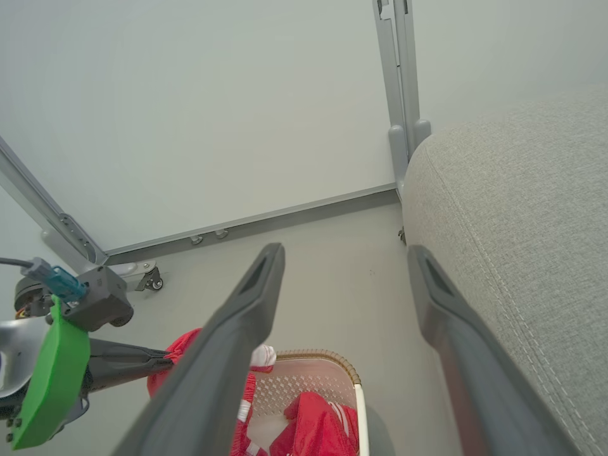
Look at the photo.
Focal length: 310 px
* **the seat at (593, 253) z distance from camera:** 19.2 centimeters.
